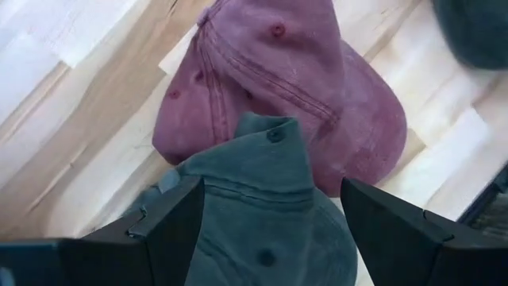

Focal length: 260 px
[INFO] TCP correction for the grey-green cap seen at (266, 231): left 0.4 centimeters / down 3.7 centimeters
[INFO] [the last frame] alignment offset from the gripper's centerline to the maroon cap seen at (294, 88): right 1.5 centimeters / up 3.2 centimeters
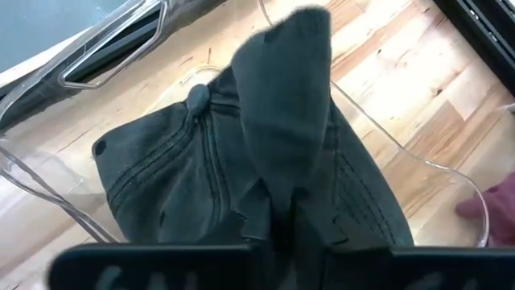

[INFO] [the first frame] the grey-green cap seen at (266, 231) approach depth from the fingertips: 1.9 centimeters
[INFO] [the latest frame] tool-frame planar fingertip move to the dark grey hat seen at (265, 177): left 0.8 centimeters / up 1.2 centimeters
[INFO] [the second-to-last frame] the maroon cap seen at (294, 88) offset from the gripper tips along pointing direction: 8.1 centimeters
